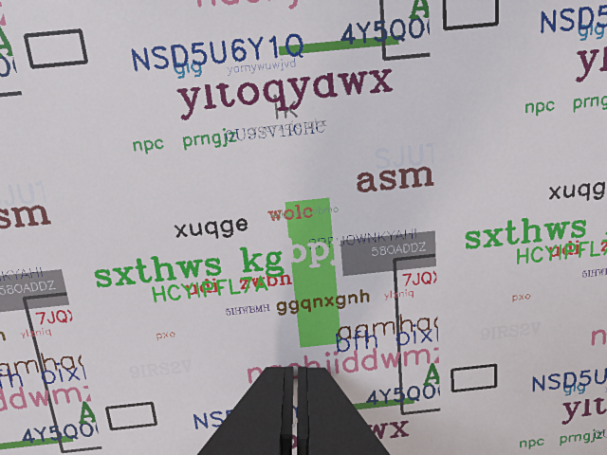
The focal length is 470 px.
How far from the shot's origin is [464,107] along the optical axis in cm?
9.3

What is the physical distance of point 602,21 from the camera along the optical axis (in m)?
0.09

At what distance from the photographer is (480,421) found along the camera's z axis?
0.11 metres

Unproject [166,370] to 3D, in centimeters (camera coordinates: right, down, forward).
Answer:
(-3.0, 3.2, 10.3)

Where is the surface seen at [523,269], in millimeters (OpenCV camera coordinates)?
(48, 9, 102)

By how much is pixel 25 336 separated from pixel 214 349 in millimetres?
40

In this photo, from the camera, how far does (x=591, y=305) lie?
105 mm

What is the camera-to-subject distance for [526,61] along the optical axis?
0.09 m

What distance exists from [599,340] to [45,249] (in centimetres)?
12.3

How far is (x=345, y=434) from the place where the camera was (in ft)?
0.25

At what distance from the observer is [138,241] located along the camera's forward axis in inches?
3.79

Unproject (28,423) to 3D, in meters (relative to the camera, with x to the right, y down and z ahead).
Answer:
(-0.062, 0.044, 0.105)

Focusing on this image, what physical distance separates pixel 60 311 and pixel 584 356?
0.12 meters

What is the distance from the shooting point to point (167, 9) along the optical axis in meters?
0.09

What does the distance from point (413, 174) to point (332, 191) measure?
1.7 cm

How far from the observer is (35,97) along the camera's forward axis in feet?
0.29
